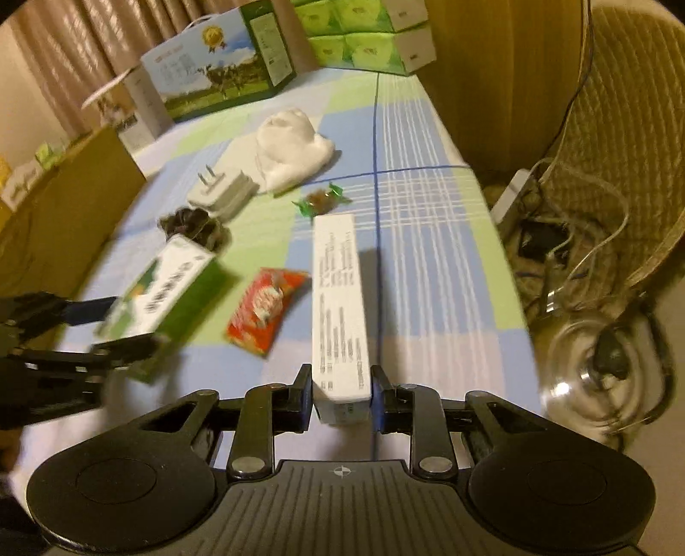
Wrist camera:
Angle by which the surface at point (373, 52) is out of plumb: 1 degree
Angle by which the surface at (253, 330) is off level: 20 degrees
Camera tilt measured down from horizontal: 51 degrees
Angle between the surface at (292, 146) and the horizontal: 38 degrees
